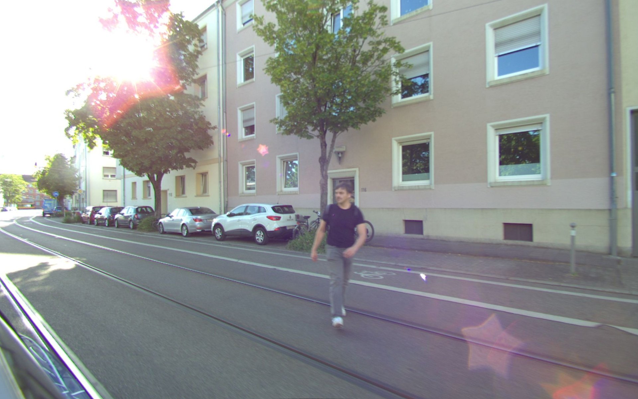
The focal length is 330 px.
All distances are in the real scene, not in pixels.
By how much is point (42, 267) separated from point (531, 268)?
11909 millimetres

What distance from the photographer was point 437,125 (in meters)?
11.8

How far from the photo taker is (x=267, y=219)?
12522 millimetres

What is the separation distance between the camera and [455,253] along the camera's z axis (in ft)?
31.8

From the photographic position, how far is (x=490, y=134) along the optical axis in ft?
35.0

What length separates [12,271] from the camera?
7.74m

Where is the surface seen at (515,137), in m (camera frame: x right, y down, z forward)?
(6.05, -1.85, 10.34)

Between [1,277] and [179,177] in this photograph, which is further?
[179,177]

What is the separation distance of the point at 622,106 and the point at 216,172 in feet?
61.8

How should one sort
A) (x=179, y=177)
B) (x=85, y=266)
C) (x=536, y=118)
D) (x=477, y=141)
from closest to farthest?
(x=85, y=266), (x=536, y=118), (x=477, y=141), (x=179, y=177)

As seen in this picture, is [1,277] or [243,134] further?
[243,134]

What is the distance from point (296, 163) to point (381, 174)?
215 inches

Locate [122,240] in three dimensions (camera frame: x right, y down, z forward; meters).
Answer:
(-9.76, 1.96, 16.35)

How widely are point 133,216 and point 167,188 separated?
175 inches

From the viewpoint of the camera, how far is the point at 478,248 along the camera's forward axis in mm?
10520

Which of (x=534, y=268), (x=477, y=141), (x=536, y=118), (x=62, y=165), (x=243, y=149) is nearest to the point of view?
(x=534, y=268)

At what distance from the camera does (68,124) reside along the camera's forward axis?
710 inches

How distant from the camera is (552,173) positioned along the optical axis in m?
9.58

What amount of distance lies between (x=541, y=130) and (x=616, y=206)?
8.97 ft

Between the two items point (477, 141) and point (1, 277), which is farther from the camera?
point (477, 141)

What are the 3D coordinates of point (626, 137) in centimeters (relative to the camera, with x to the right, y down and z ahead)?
(783, -153, 857)

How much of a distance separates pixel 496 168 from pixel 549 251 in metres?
2.80

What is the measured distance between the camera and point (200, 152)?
20.4 metres
